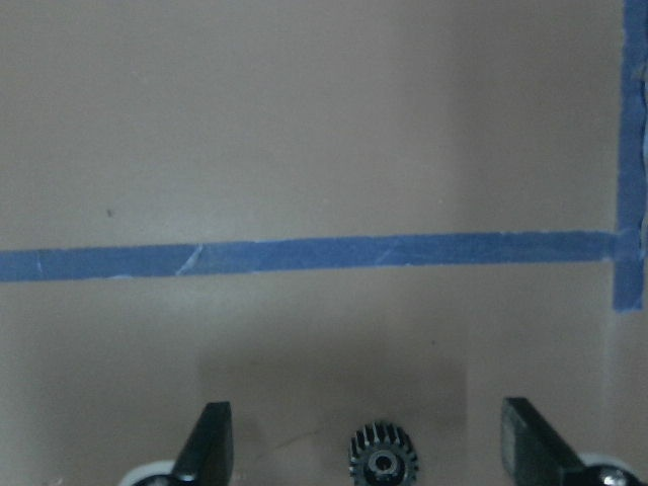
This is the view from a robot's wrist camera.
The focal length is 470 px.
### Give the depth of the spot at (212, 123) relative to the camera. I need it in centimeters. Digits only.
14.4

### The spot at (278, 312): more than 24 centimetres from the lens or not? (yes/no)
No.

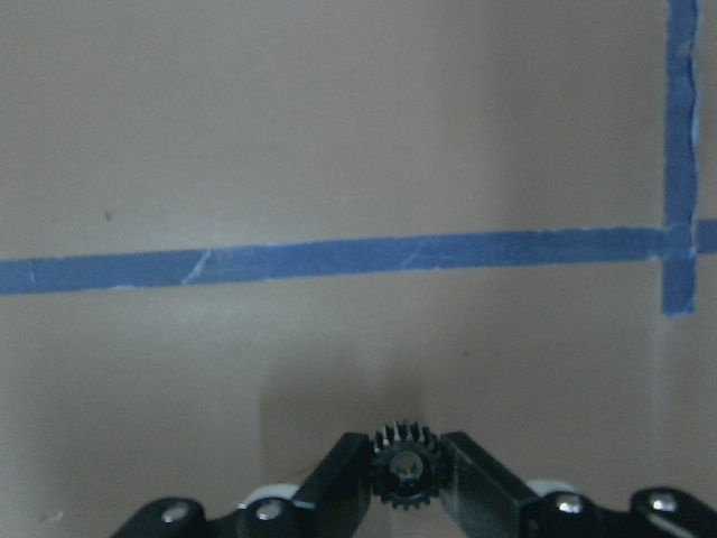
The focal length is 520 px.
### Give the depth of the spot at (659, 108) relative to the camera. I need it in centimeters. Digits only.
14.6

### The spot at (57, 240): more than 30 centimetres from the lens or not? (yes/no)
No.

